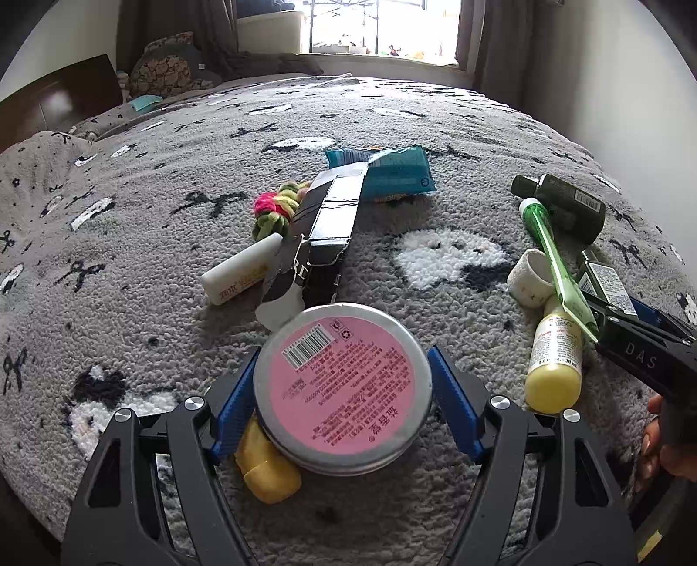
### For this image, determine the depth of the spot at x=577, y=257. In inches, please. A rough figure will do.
7in

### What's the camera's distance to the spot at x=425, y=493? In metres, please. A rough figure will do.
0.08m

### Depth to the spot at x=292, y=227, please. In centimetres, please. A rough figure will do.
15cm

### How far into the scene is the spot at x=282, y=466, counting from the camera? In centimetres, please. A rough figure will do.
8cm

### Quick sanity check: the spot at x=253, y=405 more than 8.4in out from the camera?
nope

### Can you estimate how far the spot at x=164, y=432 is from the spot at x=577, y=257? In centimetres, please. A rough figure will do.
31cm

